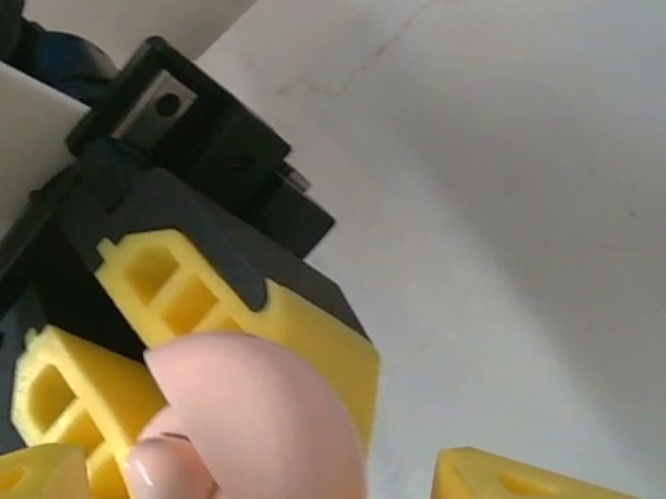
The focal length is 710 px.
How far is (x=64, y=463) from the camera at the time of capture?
0.081m

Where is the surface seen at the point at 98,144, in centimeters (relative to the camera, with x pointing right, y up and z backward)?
(-5.0, 2.3, -14.8)

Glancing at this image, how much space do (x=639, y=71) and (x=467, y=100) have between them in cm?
9.0

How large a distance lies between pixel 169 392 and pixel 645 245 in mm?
244

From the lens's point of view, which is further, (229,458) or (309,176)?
(309,176)

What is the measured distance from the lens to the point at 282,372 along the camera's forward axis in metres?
0.096

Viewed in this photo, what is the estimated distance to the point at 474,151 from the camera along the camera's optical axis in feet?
1.231

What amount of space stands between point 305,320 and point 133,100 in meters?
0.069

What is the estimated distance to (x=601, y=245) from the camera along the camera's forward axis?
1.004 feet

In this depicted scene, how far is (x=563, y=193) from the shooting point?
33.0cm

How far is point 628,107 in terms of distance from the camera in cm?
33.0

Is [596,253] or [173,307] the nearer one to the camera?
[173,307]

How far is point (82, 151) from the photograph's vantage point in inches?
6.31

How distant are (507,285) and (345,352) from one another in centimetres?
20.7

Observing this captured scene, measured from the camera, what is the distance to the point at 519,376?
302 mm

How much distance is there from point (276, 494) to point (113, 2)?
65.6 centimetres

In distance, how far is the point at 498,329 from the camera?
31.8cm

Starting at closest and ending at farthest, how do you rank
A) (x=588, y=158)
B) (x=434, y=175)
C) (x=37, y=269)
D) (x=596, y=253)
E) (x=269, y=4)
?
(x=37, y=269)
(x=596, y=253)
(x=588, y=158)
(x=434, y=175)
(x=269, y=4)

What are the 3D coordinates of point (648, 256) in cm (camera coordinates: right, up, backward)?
(12.2, -0.2, -29.2)

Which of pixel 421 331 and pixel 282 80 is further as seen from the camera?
pixel 282 80

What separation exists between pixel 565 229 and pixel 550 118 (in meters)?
0.064

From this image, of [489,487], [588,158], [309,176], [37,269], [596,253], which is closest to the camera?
[489,487]

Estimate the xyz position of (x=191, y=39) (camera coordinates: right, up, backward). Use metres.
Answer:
(-0.143, 0.213, -0.701)
